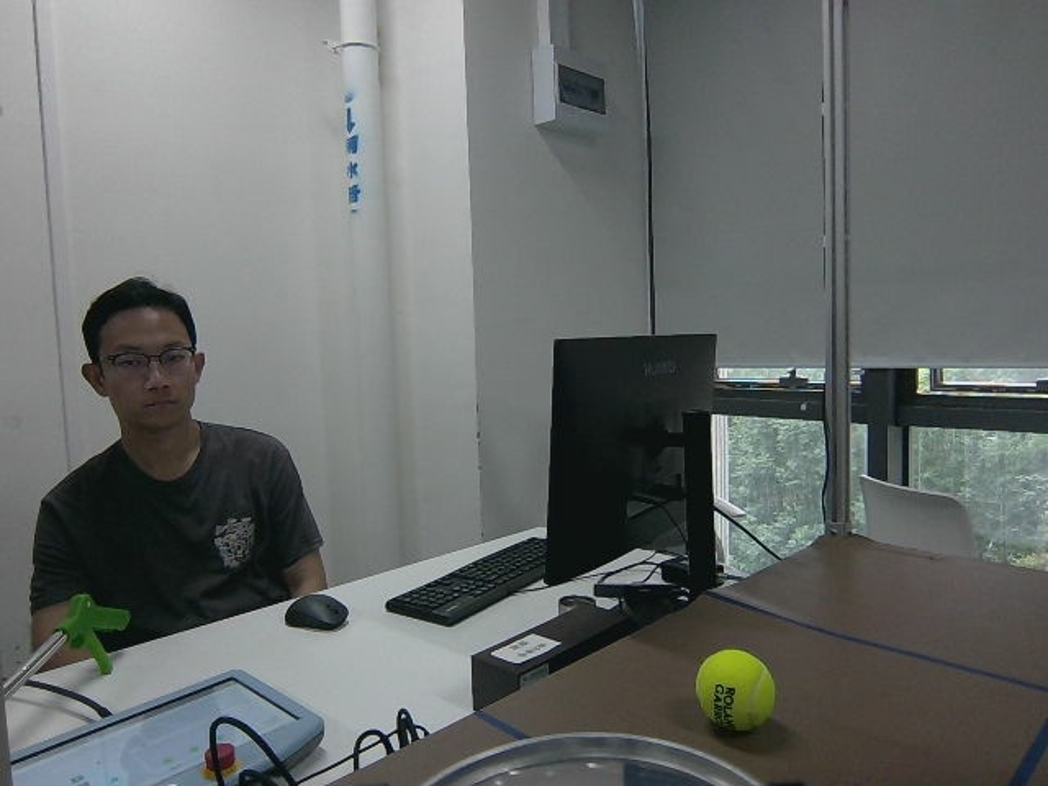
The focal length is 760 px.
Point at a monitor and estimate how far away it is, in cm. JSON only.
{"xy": [627, 482], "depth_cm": 110.5}
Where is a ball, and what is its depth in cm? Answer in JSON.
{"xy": [732, 680], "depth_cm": 66.3}
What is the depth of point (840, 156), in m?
1.186
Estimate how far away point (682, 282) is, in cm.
287.9
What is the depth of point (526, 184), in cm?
244.0
